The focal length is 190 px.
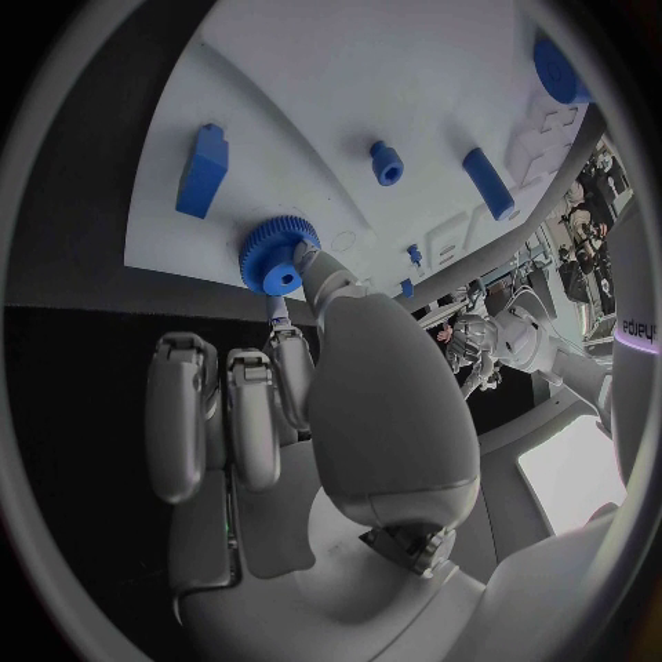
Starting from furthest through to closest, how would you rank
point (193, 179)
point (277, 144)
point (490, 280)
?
point (490, 280) → point (277, 144) → point (193, 179)

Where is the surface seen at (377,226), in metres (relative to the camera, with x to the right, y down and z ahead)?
(0.043, -0.070, 0.143)

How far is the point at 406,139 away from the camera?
77mm

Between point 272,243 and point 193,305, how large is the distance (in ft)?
0.38

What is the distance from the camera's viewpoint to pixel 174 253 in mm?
94

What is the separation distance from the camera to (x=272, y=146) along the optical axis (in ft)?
0.22

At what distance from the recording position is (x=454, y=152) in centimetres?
8.6

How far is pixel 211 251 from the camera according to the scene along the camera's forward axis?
0.11 metres

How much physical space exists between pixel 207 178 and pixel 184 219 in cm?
5.0

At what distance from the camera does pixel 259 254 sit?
0.12 meters

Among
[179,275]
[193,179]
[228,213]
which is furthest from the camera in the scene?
[179,275]

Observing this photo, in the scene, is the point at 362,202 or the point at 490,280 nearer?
the point at 362,202

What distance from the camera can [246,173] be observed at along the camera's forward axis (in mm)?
74

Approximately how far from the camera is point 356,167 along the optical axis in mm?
86

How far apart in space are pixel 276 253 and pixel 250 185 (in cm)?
4.2

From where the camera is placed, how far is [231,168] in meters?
0.07

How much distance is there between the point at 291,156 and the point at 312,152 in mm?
11

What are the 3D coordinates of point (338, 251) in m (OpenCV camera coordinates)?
(0.012, -0.059, 0.165)

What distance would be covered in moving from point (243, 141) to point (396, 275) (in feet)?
0.82

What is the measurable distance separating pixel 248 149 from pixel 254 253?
0.178 ft

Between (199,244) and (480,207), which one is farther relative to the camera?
(480,207)

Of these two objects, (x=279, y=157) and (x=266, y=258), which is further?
(x=266, y=258)

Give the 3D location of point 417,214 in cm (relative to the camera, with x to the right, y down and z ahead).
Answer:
(8.3, -8.5, 14.3)
